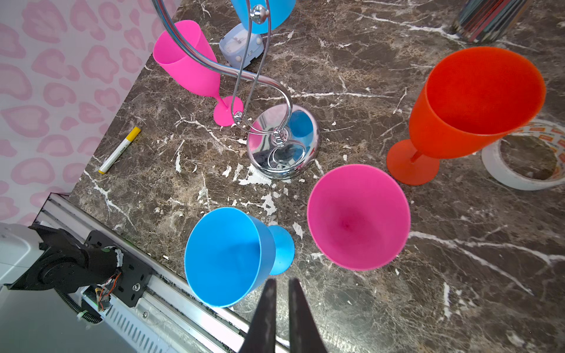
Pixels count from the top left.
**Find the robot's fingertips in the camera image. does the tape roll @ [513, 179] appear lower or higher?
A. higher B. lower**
A.

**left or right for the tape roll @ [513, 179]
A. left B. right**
B.

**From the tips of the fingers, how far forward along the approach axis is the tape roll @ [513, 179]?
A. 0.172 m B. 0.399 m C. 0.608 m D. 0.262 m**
A.

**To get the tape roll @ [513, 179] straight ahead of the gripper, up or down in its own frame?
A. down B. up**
A.

